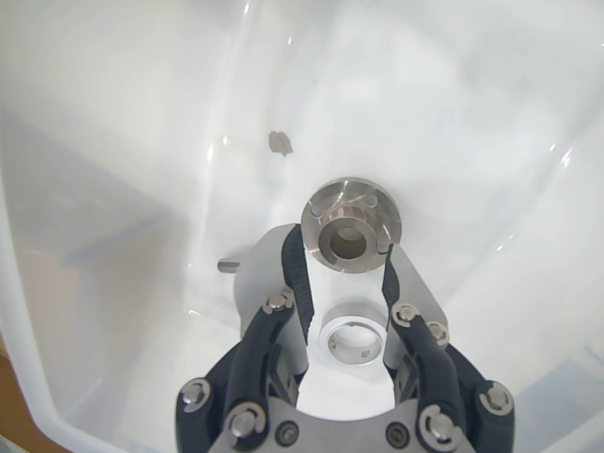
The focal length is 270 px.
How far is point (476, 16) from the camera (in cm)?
10.6
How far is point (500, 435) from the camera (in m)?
0.06
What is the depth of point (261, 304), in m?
0.10
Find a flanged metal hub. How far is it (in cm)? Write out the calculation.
Location: (348, 224)
Endpoints: (323, 264), (378, 185)
Apparent size = sqrt((378 - 323)**2 + (264 - 185)**2) = 96 px
Actual size ~ 5.2 cm
Depth = focal length * actual size / apparent size = 270 * 5.2 / 96 = 14.6 cm
